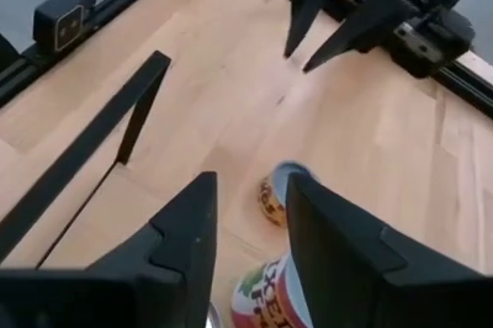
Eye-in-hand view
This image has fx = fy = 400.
How far is the red-sided can at column 270, row 315 from the end of the gripper fingers?
18.3 cm.
